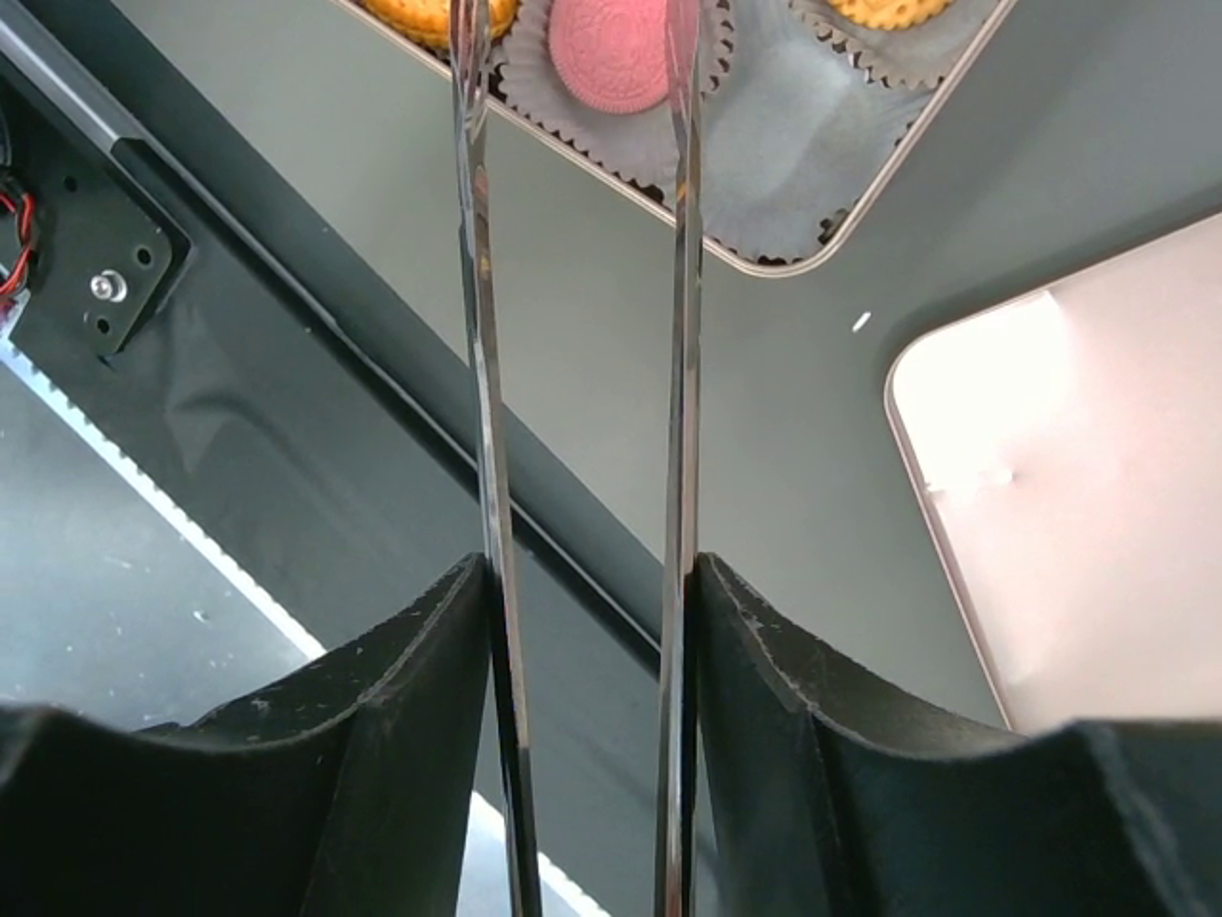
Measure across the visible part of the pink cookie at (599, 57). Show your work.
Actual size ≈ 3.7 cm
Endpoints: (550, 57), (669, 57)
Apparent size = 669 − 550 = 119 px
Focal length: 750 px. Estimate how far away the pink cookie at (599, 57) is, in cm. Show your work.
Distance = focal length × actual size ÷ apparent size = 750 × 3.7 ÷ 119 = 23.3 cm
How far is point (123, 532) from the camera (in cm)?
36.5
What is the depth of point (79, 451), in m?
0.35
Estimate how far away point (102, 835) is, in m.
0.04
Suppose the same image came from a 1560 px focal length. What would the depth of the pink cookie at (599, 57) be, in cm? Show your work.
Distance = focal length × actual size ÷ apparent size = 1560 × 3.7 ÷ 119 = 48.5 cm
